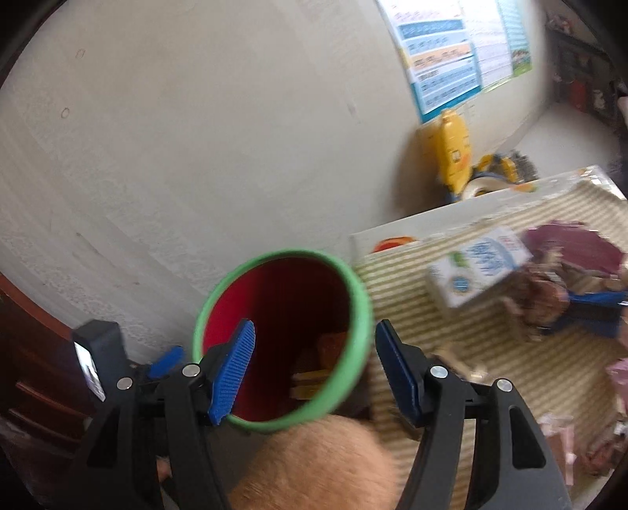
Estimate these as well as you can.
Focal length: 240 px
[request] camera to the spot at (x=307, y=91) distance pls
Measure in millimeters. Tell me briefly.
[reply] In camera coordinates, the spot at (x=307, y=91) has a depth of 366 mm.
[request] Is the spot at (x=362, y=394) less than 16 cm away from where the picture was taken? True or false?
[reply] false
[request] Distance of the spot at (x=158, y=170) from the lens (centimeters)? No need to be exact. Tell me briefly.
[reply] Measured from the camera, the spot at (x=158, y=170) is 33 cm away.
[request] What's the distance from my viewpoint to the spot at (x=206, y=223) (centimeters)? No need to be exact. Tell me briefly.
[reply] From where the picture was taken, the spot at (x=206, y=223) is about 44 cm away.
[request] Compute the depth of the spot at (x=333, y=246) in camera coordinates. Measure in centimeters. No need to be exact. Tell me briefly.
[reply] The estimated depth of the spot at (x=333, y=246) from the camera is 63 cm.
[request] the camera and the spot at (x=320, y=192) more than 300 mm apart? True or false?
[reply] true
